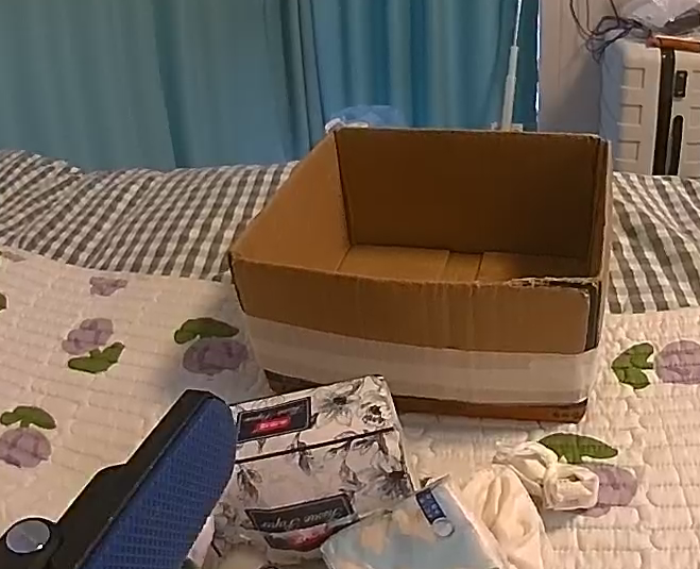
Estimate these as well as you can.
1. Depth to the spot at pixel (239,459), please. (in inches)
Somewhere near 11.4 inches.
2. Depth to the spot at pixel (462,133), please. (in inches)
Somewhere near 18.7 inches.
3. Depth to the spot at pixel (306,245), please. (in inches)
Somewhere near 19.1 inches.
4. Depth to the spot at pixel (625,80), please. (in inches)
Somewhere near 61.4 inches.
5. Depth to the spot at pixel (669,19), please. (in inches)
Somewhere near 59.2 inches.
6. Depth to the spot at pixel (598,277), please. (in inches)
Somewhere near 12.4 inches.
